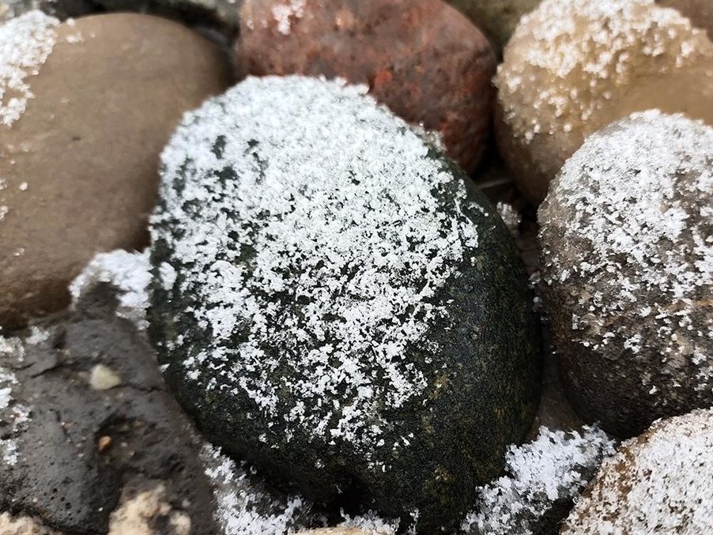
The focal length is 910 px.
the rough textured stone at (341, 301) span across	7.1cm.
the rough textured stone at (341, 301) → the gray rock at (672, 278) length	6.2cm.
